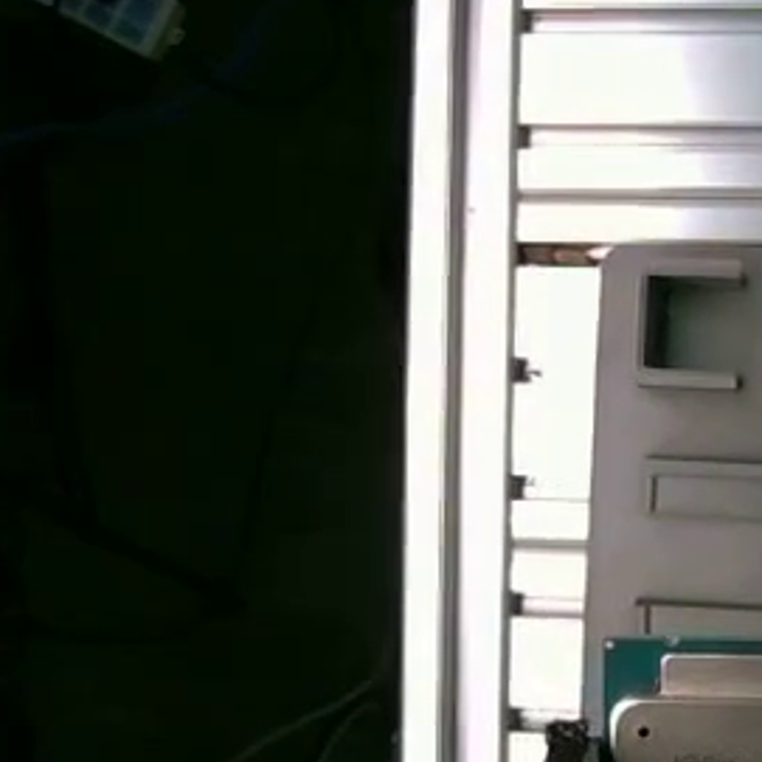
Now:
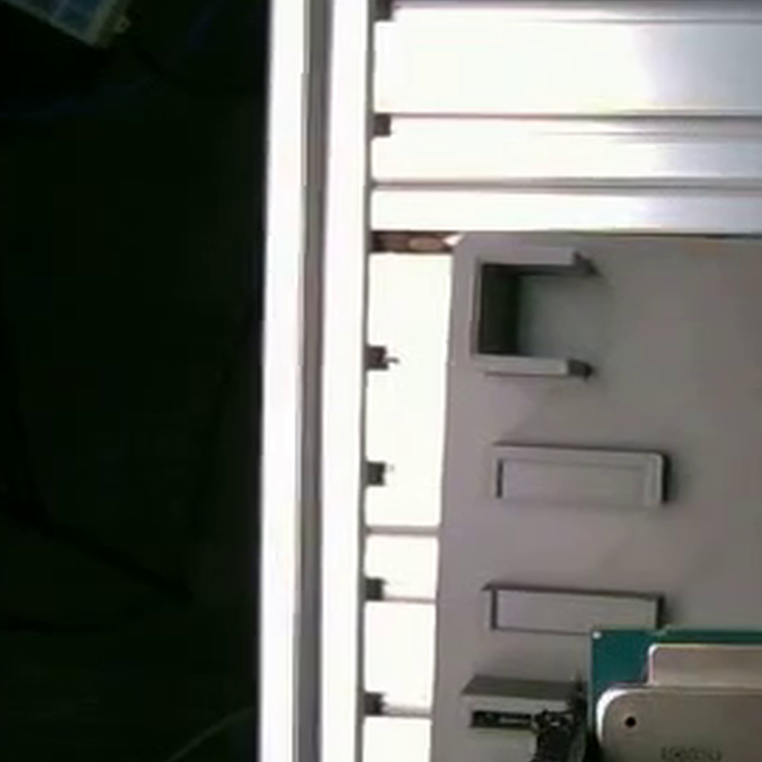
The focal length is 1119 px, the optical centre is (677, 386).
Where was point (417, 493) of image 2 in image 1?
[562, 507]
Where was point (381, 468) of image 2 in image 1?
[522, 481]
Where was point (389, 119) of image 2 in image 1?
[531, 131]
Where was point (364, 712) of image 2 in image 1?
[507, 728]
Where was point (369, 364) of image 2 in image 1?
[514, 376]
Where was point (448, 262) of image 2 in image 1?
[597, 275]
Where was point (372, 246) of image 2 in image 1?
[517, 258]
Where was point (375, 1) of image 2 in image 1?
[520, 13]
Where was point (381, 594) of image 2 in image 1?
[522, 608]
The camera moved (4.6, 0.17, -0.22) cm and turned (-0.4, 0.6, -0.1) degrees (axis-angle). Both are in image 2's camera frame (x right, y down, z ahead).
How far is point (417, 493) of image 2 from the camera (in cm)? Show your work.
Match in image 1: (562, 507)
Lens distortion: small
Corrected for the turn = (562, 507) rotated by (0.4, -0.6, 0.1) degrees = (550, 499)
Shift in x = 550 - 417 = 133 px
Pixels from centre = 550 - 677 = -127 px
Depth = (focal length * move right - pixels from centre * move ahead) / shift = (1119 * 4.6 - (-127) * (-0.22)) / 133 = (5147.4 - 27.94) / 133 = 5119.46 / 133 = 38.5 cm
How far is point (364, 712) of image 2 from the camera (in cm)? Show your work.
Match in image 1: (507, 728)
Lens distortion: small
Corrected for the turn = (507, 728) rotated by (0.4, -0.6, 0.1) degrees = (495, 720)
Shift in x = 495 - 364 = 131 px
Pixels from centre = 495 - 677 = -182 px
Depth = (focal length * move right - pixels from centre * move ahead) / shift = (1119 * 4.6 - (-182) * (-0.22)) / 131 = (5147.4 - 40.04) / 131 = 5107.36 / 131 = 39.0 cm
